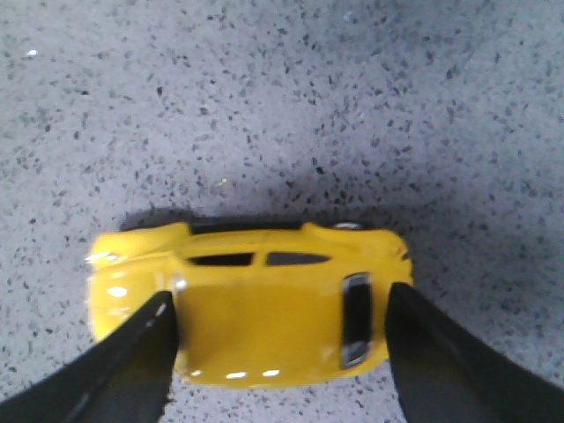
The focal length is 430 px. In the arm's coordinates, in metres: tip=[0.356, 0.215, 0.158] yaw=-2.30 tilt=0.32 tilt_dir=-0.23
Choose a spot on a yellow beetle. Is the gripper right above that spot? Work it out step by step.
Yellow beetle: pixel (280, 307)
Where the gripper would land: (290, 320)
Offset right in the picture ≈ -0.002 m
Offset up in the picture ≈ 0.005 m
Picture right, in the arm's axes = (cos(yaw), sin(yaw)) = (cos(-2.30), sin(-2.30)) = (-0.666, -0.746)
Picture up, in the arm's axes = (-sin(yaw), cos(yaw)) = (0.746, -0.666)
Move = offset right × picture right + offset up × picture up = -0.002 × (-0.666, -0.746) + 0.005 × (0.746, -0.666) = (0.005, -0.002) m
Goal = tip + move = (0.356, 0.215) + (0.005, -0.002) = (0.361, 0.213) m
Distance to move = √(0.005² + (-0.002)²) = 0.005 m
Lined up (within 0.02 m)? 0.005 < 0.02, so yes
